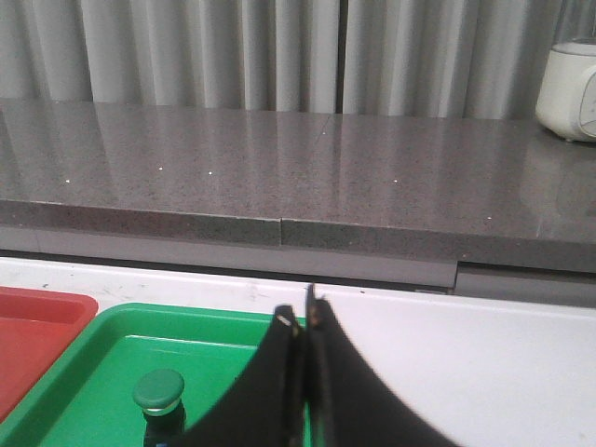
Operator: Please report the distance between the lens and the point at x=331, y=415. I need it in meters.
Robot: 0.068 m
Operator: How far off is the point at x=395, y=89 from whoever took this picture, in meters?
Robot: 1.108 m
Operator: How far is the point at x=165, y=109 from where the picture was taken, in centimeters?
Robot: 115.5 cm
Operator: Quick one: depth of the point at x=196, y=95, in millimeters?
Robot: 1189 mm
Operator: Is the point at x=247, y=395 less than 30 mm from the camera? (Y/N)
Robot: N
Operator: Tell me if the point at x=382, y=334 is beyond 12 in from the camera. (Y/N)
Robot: Y
